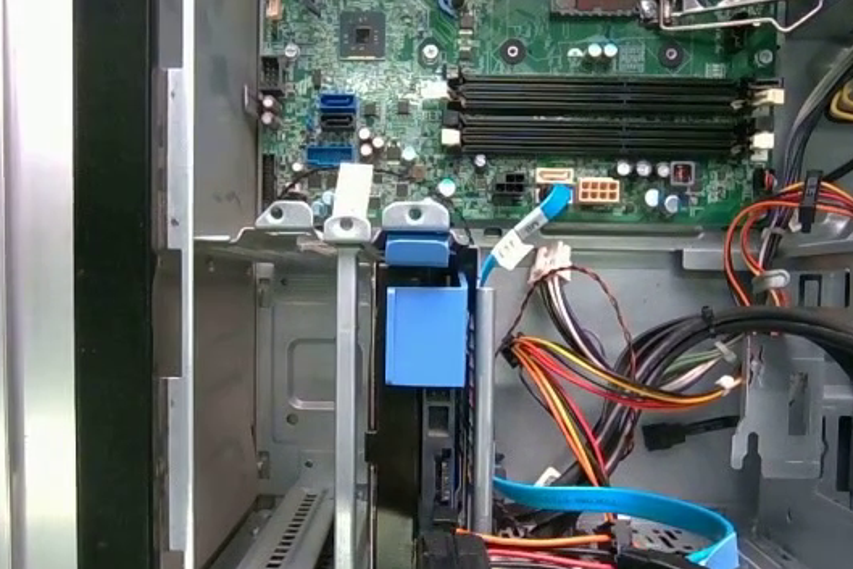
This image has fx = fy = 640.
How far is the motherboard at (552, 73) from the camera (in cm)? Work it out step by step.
True size ≈ 24.6 cm
Edge pixels: (262, 73), (773, 73)
Size in the image = 773 - 262 = 511 px
Distance from the camera = focal length * true size / size in the image = 640 * 24.6 / 511 = 30.8 cm
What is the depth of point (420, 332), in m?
0.170
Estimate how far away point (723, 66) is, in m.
0.305
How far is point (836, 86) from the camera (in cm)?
28.9
